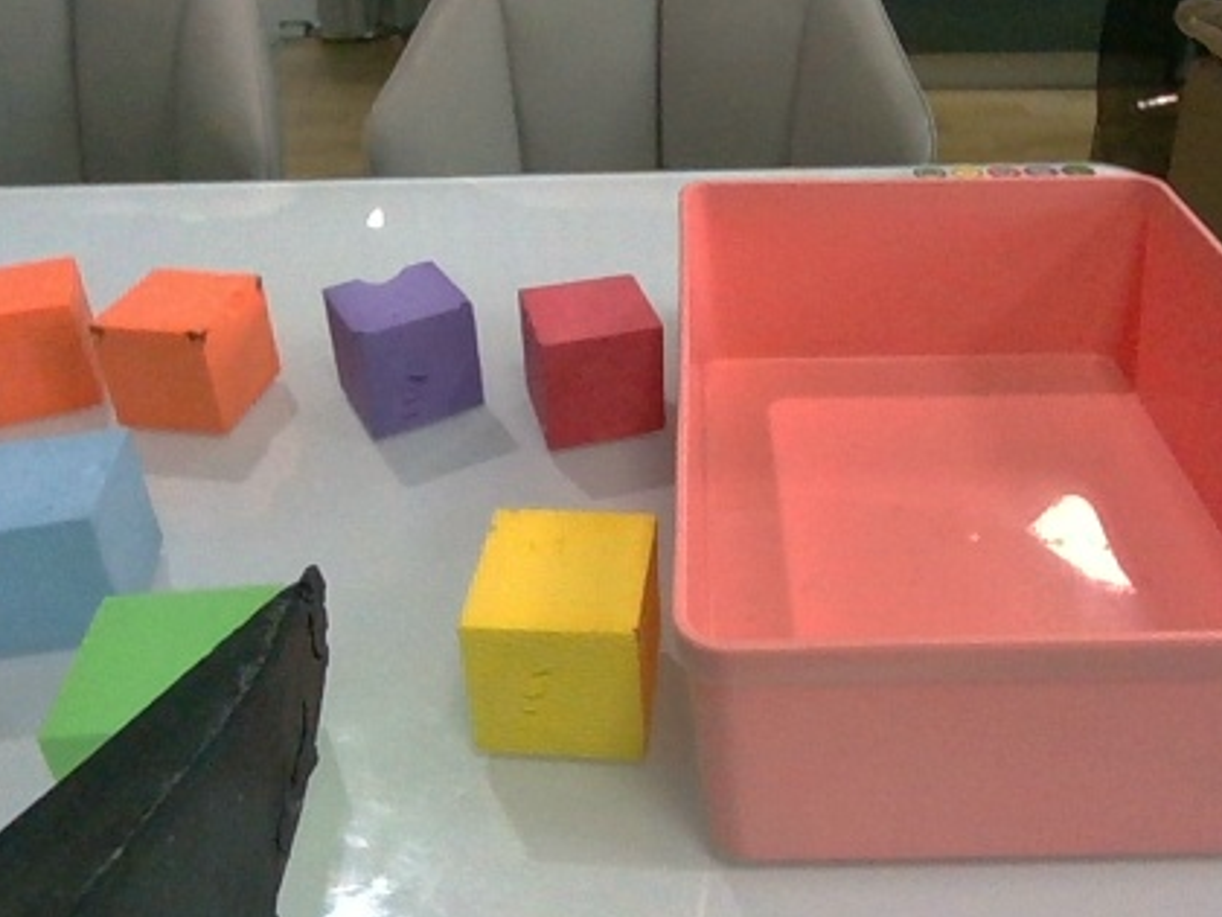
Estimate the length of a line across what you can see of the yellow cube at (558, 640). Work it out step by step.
Actual size ≈ 8.6 cm
Opposite edges: (558, 510), (558, 758)
Size in pixels = 758 - 510 = 248 px
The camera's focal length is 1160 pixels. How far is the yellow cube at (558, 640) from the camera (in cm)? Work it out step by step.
Depth = focal length · actual size / size in pixels = 1160 · 8.6 / 248 = 40.2 cm
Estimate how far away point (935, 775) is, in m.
0.343
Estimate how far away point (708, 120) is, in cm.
107.9
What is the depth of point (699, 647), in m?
0.316
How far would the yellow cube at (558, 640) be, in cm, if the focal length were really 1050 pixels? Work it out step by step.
Depth = focal length · actual size / size in pixels = 1050 · 8.6 / 248 = 36.4 cm
